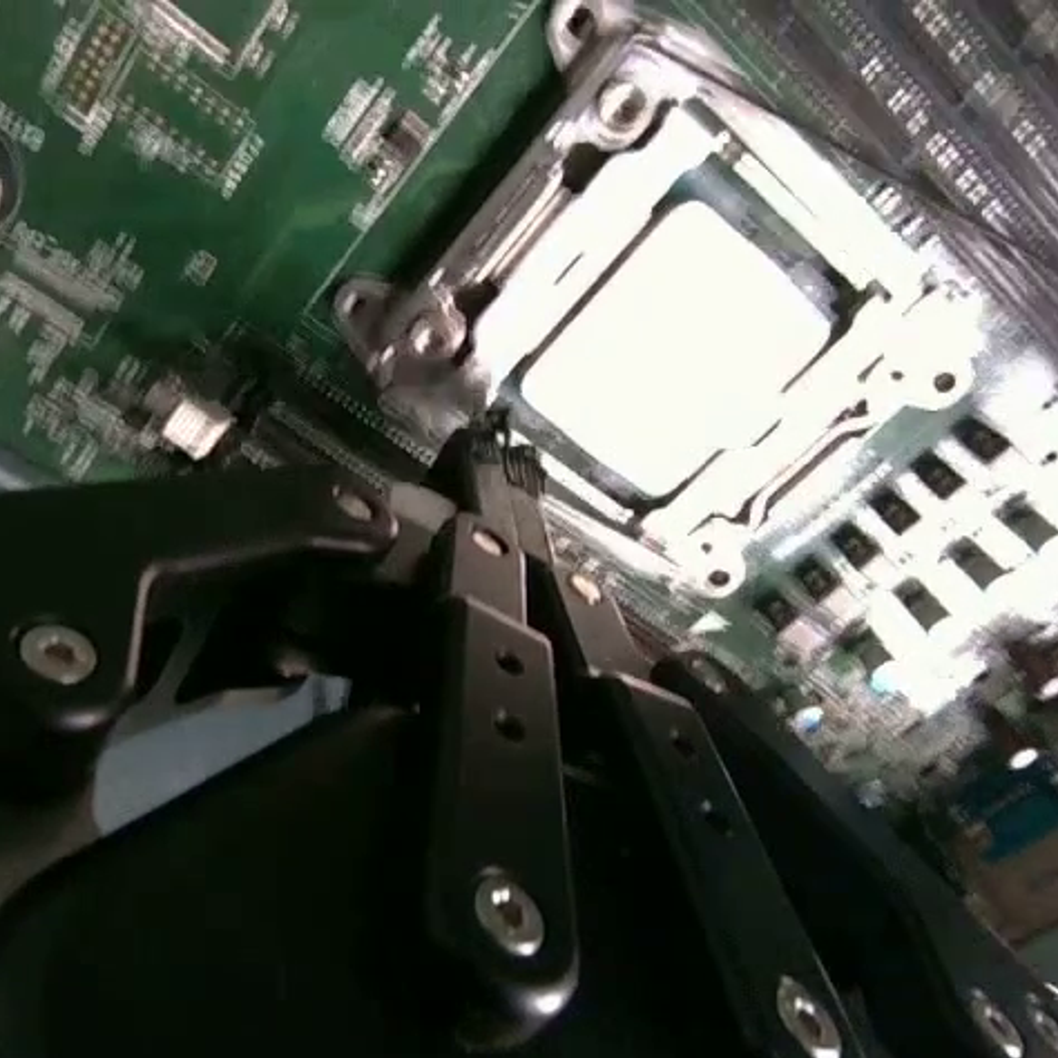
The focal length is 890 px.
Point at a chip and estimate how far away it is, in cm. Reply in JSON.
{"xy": [675, 338], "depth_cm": 15.1}
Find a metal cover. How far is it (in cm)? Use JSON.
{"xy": [476, 257], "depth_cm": 14.5}
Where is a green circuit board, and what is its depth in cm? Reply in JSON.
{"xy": [172, 179], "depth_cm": 14.4}
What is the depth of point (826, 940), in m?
0.089
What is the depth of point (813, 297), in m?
0.151
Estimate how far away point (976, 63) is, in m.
0.134
